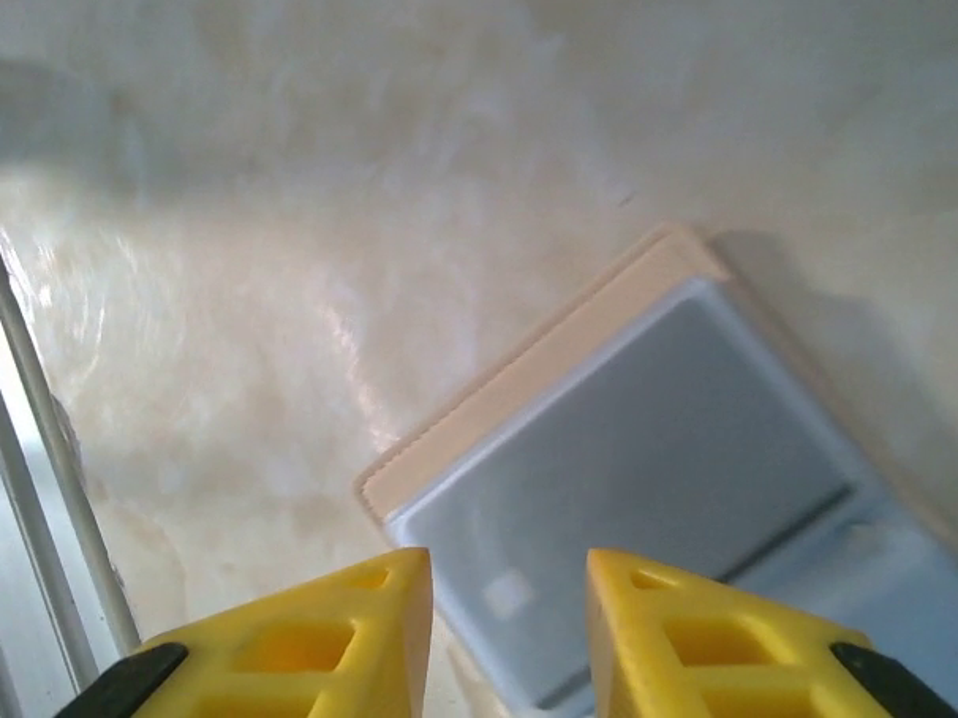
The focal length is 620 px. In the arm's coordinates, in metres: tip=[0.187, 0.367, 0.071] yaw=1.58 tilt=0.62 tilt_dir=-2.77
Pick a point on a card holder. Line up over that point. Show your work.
Card holder: pixel (633, 465)
Spot straight below the gripper: (560, 528)
Offset right in the image: about 0.016 m
Offset up in the image: about 0.014 m
Image right, in the arm's axes = (cos(yaw), sin(yaw)) = (cos(1.58), sin(1.58)) = (-0.009, 1.000)
Image up, in the arm's axes = (-sin(yaw), cos(yaw)) = (-1.000, -0.009)
Move = offset right * image right + offset up * image up = 0.016 * (-0.009, 1.000) + 0.014 * (-1.000, -0.009) = (-0.014, 0.016) m
Goal = tip + move = (0.187, 0.367) + (-0.014, 0.016) = (0.173, 0.383) m
Length of the move = sqrt((-0.014)^2 + 0.016^2) = 0.021 m
Already lined up (within 0.02 m)? 0.021 >= 0.02, so no
